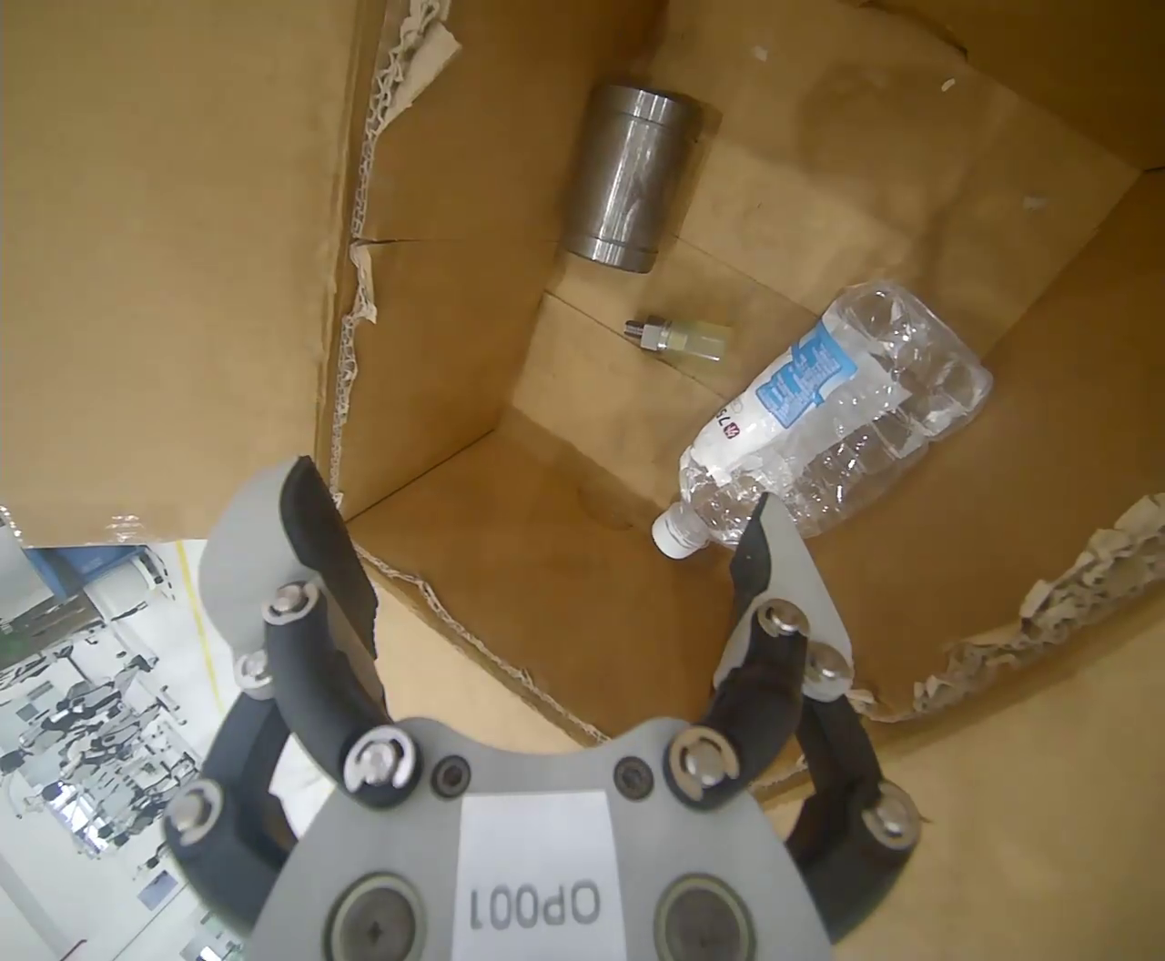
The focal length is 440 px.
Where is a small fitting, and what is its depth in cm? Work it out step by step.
Location: (678, 336)
Edges: (623, 330), (726, 344)
Size in the image = sqrt((726 - 623)^2 + (344 - 330)^2) = 104 px
True size: about 6.0 cm
Depth = focal length * true size / size in the image = 440 * 6.0 / 104 = 25.4 cm
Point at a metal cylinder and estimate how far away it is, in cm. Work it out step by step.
Location: (628, 177)
Edges: (575, 164), (677, 189)
Size in the image = sqrt((677 - 575)^2 + (189 - 164)^2) = 105 px
True size: about 4.9 cm
Depth = focal length * true size / size in the image = 440 * 4.9 / 105 = 20.5 cm
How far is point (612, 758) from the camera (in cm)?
6.1
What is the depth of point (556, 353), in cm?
29.6
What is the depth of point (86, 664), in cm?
302.4
